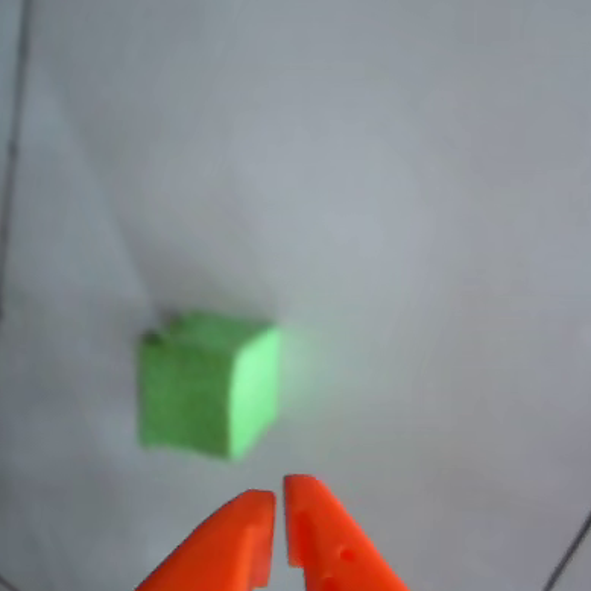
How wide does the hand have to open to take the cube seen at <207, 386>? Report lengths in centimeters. about 4.8 centimeters
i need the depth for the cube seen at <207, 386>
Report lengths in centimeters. about 15.0 centimeters
